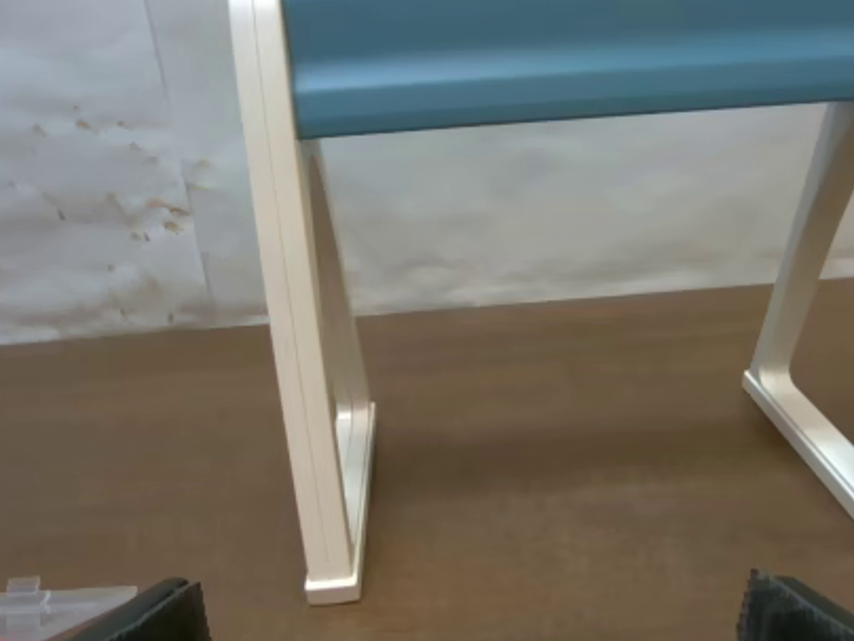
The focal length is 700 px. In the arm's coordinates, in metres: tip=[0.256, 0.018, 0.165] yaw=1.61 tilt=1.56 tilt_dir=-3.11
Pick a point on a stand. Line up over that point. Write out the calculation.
Stand: pixel (586, 51)
Spot straight below the gripper: below the image
Error right in the image ≈ 0.046 m
Error up in the image ≈ 0.249 m
Image right, in the arm's axes = (cos(yaw), sin(yaw)) = (cos(1.61), sin(1.61)) = (-0.039, 0.999)
Image up, in the arm's axes = (-sin(yaw), cos(yaw)) = (-0.999, -0.039)
Move = error right × image right + error up × image up = 0.046 × (-0.039, 0.999) + 0.249 × (-0.999, -0.039) = (-0.251, 0.036) m
New position = tip + move = (0.256, 0.018) + (-0.251, 0.036) = (0.005, 0.054) m
Length of the move = √((-0.251)² + 0.036²) = 0.254 m
Lined up before moving (within 0.02 m)? 0.254 ≥ 0.02, so no
